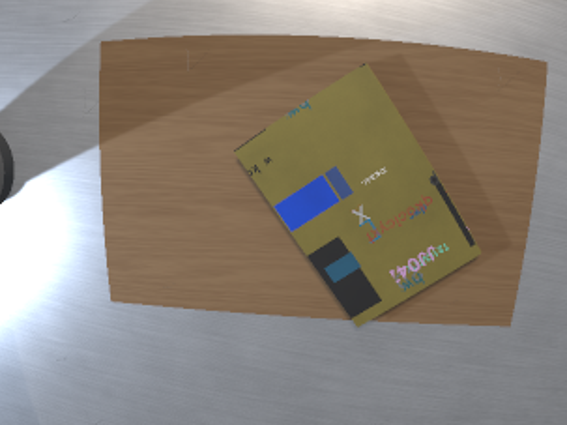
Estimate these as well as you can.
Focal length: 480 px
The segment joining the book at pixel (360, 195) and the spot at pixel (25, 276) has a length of 0.36 m.
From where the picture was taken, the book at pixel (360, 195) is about 0.40 m away.
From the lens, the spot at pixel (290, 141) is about 0.39 m away.
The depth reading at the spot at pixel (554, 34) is 0.36 m.
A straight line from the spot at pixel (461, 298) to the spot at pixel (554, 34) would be 0.26 m long.
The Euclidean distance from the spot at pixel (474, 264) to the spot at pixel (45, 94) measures 0.44 m.
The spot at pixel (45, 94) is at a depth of 0.42 m.
